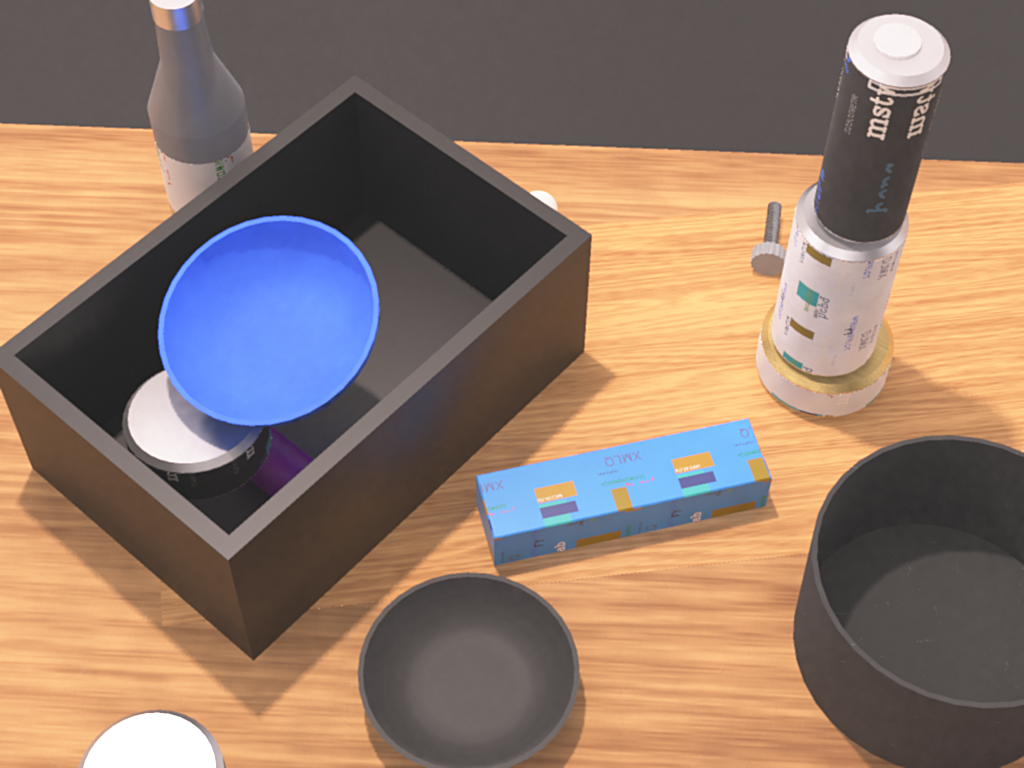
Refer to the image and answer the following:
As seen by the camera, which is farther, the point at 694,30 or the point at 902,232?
the point at 694,30

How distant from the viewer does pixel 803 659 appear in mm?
1033

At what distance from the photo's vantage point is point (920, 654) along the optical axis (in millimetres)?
1049

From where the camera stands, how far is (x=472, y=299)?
47.19 inches

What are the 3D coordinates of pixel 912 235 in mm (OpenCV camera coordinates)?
(276, -102, 1236)

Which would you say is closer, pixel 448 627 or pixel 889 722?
pixel 889 722

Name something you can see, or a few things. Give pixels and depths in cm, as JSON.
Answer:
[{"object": "can", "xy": [879, 132], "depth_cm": 95.0}, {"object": "bolt", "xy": [770, 249], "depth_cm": 119.9}]

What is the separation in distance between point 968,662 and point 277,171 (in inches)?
20.33

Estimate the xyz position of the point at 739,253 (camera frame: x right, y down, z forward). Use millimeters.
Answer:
(156, -89, 1226)

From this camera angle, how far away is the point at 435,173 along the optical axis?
114.2 cm

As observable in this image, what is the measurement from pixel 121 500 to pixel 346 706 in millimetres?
175

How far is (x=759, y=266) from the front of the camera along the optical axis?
1.209 metres

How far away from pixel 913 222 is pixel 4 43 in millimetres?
1464

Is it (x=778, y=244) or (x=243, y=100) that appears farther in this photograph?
(x=778, y=244)

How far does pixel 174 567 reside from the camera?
1.037 metres

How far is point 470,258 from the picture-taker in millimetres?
1182

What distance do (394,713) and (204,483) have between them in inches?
6.85

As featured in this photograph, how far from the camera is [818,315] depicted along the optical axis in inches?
42.27
